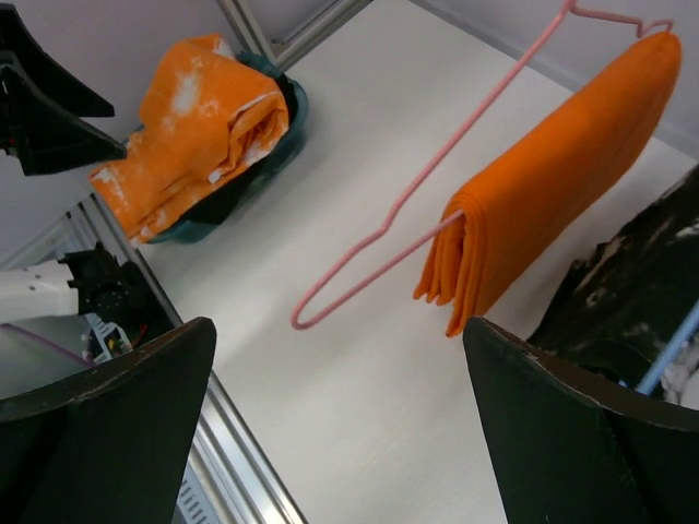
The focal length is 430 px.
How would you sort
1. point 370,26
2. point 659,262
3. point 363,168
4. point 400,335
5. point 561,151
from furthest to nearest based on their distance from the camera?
point 370,26 → point 363,168 → point 400,335 → point 561,151 → point 659,262

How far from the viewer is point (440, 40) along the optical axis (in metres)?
0.777

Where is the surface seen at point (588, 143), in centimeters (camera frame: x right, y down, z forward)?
(18.2, -9.3, 32.4)

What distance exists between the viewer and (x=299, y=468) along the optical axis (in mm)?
550

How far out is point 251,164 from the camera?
0.633 metres

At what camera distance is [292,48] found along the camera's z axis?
2.757 ft

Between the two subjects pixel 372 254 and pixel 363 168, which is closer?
pixel 372 254

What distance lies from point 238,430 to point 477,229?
44.9 cm

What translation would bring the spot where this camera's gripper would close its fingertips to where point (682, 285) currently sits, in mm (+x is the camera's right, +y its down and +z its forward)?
(206, -8, 108)

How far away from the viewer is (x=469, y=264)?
0.349m

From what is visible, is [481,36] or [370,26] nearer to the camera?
[481,36]

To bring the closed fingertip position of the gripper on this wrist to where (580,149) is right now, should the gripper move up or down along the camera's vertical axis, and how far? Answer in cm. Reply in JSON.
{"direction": "up", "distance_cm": 10.9}

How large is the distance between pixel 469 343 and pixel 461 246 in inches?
8.46

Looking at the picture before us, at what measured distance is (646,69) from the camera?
12.69 inches

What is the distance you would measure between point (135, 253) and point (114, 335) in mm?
148

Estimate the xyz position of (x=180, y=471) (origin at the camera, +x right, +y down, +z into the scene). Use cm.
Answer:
(-4.7, 5.7, 11.8)

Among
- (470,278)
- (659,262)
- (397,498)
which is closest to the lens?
(659,262)

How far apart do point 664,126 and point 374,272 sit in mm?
466

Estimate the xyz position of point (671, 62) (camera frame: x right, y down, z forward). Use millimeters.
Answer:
(247, -156, 325)

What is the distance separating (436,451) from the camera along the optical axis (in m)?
0.518

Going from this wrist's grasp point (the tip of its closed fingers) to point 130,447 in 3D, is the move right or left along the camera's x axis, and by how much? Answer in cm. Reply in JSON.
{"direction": "left", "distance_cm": 4.3}

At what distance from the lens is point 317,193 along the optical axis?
27.98 inches

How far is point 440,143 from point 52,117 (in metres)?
0.524

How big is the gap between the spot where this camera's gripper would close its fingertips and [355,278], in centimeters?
48.5

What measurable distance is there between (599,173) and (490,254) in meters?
0.131

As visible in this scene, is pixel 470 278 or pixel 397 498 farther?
pixel 397 498

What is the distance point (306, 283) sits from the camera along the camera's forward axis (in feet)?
2.137
